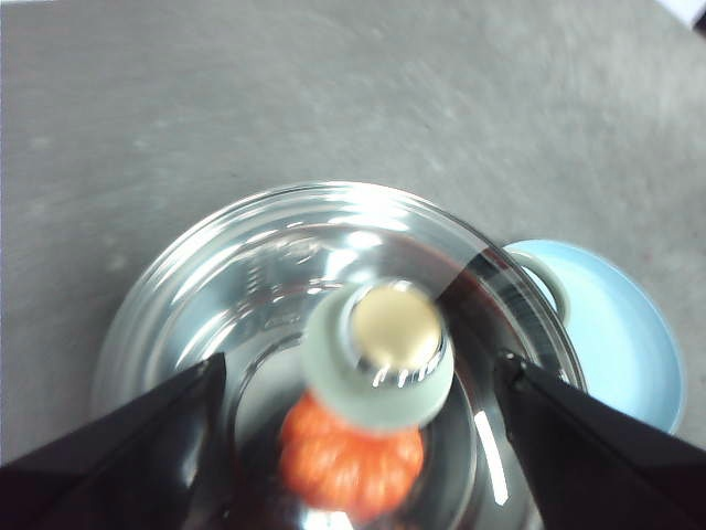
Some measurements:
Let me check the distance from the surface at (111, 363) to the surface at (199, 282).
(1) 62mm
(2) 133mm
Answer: 1
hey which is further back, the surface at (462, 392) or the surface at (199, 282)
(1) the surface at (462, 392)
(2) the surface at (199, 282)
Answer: 1
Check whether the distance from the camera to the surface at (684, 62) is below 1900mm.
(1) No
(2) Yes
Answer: 2
